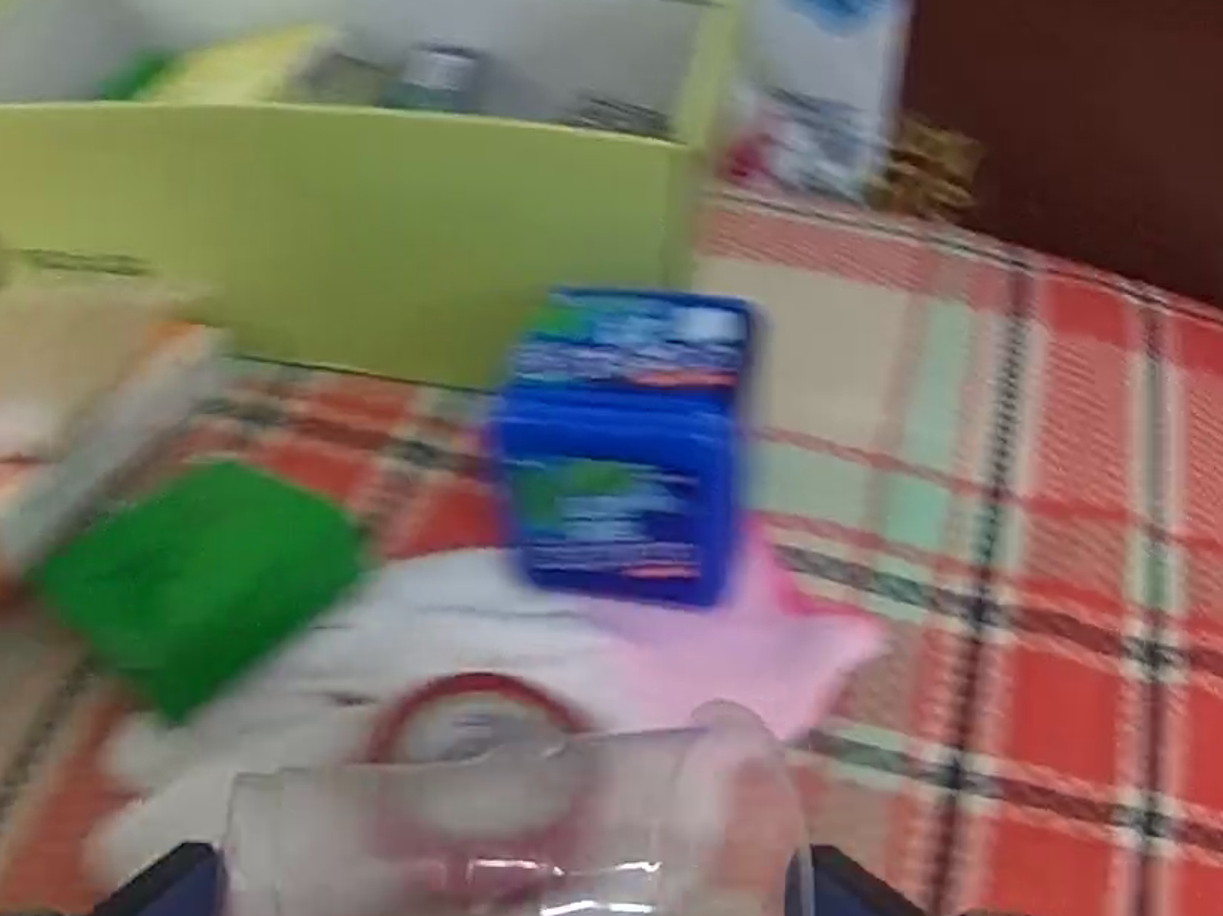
Operator: Which half of the photo would a careless crop have to discard to lose the part of the small green box seen at column 337, row 236, left or right?
Robot: left
Operator: Which side, right or left, should the arm veer to avoid clipping the small green box seen at column 337, row 236?
Robot: right
